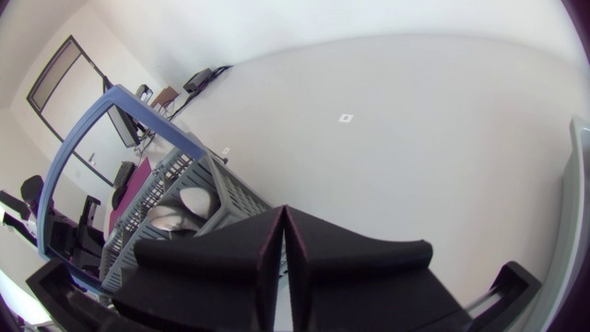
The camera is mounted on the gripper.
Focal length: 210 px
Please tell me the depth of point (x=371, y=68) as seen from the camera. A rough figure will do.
About 32 cm.
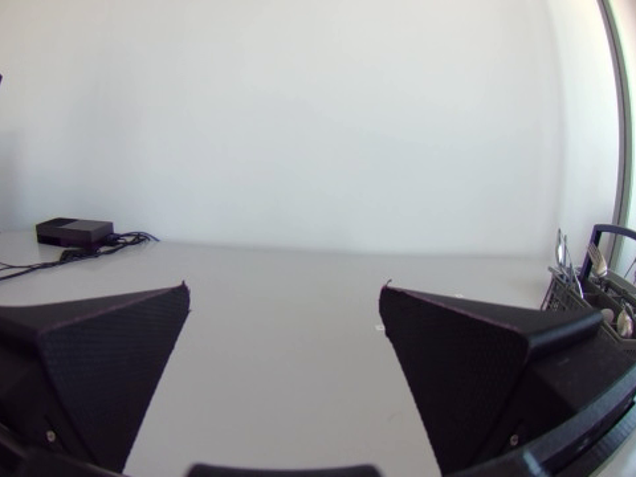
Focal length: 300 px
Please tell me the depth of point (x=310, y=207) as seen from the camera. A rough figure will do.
About 80 cm.
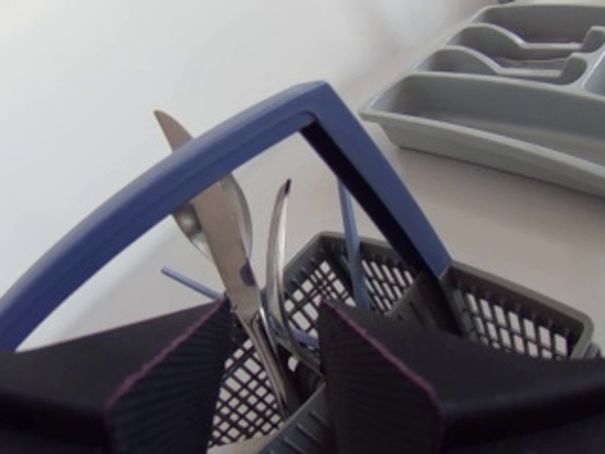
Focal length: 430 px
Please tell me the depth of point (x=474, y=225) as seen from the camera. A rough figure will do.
About 33 cm.
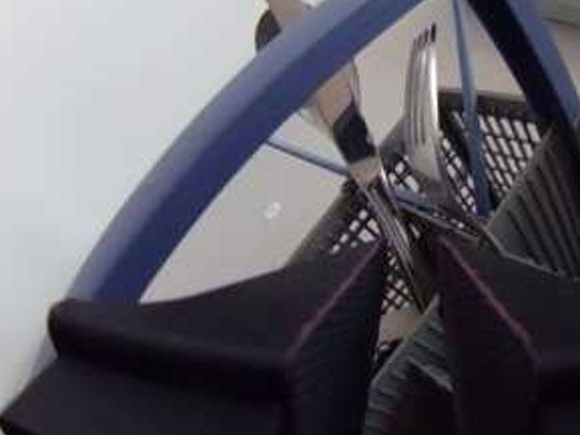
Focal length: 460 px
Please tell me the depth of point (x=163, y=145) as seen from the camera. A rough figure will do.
About 66 cm.
